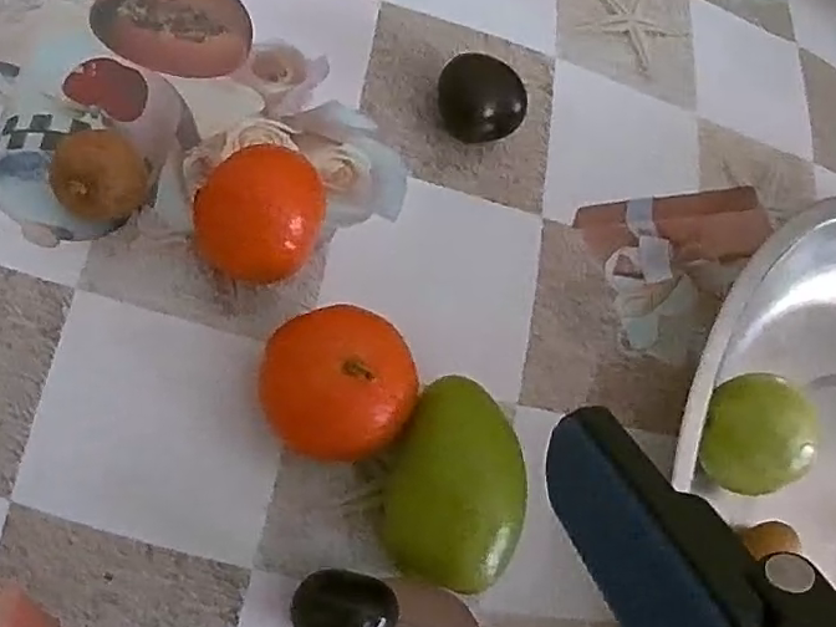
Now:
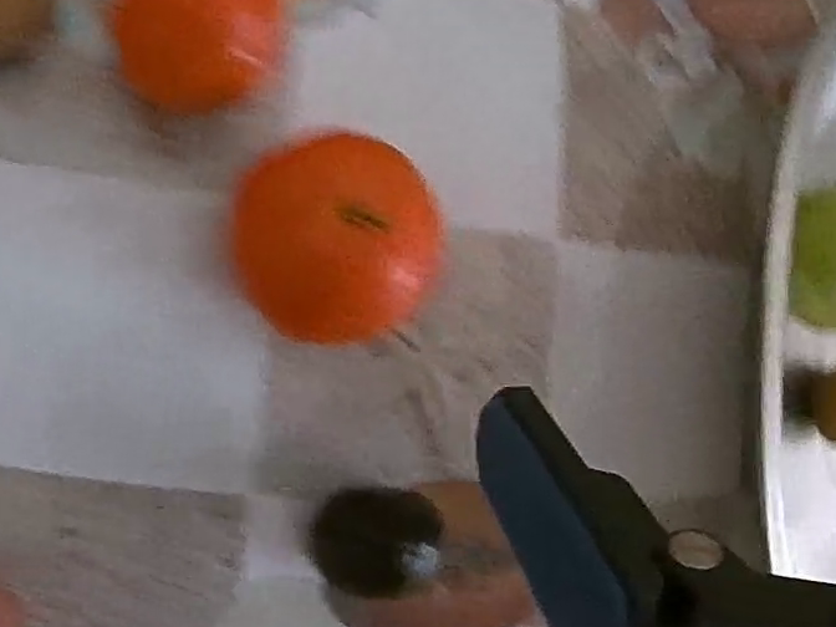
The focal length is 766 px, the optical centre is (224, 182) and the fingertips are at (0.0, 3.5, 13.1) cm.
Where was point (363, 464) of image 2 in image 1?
[340, 555]
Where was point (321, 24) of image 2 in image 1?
[349, 223]
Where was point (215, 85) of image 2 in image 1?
[264, 261]
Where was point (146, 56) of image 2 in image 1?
[215, 232]
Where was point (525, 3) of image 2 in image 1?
[515, 217]
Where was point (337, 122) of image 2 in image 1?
[350, 300]
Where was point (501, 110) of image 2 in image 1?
[482, 301]
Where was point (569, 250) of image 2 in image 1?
[524, 414]
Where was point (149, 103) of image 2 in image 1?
[215, 269]
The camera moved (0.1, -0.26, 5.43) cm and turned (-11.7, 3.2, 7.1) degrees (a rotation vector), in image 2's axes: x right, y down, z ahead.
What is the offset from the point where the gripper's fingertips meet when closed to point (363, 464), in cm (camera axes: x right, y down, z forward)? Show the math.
Same point in image 1: (340, 555)
Lens distortion: too large to triangulate
Estimated depth ≈ 15.1 cm
Right of the camera ≈ 2.9 cm
Down from the camera ≈ 5.9 cm
From the fingertips = (right, down, depth) − fingertips = (2.9, 5.9, 15.1) − (0.0, 3.5, 13.1) = (2.9, 2.4, 2.0) cm
Would closing now pinch that exact spot? no
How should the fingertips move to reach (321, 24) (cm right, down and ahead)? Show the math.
Same point in image 1: (349, 223)
Lens distortion: too large to triangulate
Estimated depth ≈ 17.0 cm
Right of the camera = (x − centre x) × depth ÷ focal length = (321 − 224) × 17.0 ÷ 766 = 2.2 cm
Down from the camera = (y − centre y) × depth ÷ focal length = (24 − 182) × 17.0 ÷ 766 = -3.5 cm
From the fingertips = (right, down, depth) − fingertips = (2.2, -3.5, 17.0) − (0.0, 3.5, 13.1) = (2.2, -7.0, 3.9) cm
Would closing now pinch that exact spot? no
